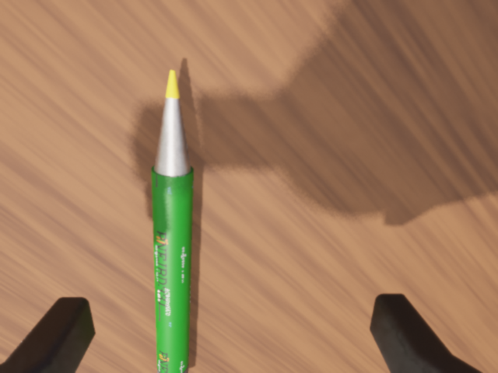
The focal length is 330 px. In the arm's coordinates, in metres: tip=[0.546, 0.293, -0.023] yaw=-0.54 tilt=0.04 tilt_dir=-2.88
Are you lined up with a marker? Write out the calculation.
Marker: at (172, 236)
Where the gripper would land: (238, 238)
Gap right in the image ≈ -0.024 m
Gap up in the image ≈ 0.010 m
Image right, in the arm's axes = (cos(yaw), sin(yaw)) = (cos(-0.54), sin(-0.54)) = (0.858, -0.514)
Image up, in the arm's axes = (-sin(yaw), cos(yaw)) = (0.514, 0.858)
Move = gap right × image right + gap up × image up = -0.024 × (0.858, -0.514) + 0.010 × (0.514, 0.858) = (-0.015, 0.021) m
Target = tip + move = (0.546, 0.293) + (-0.015, 0.021) = (0.531, 0.314) m
Length of the move = √((-0.015)² + 0.021²) = 0.026 m
Lined up (within 0.02 m)? 0.026 ≥ 0.02, so no
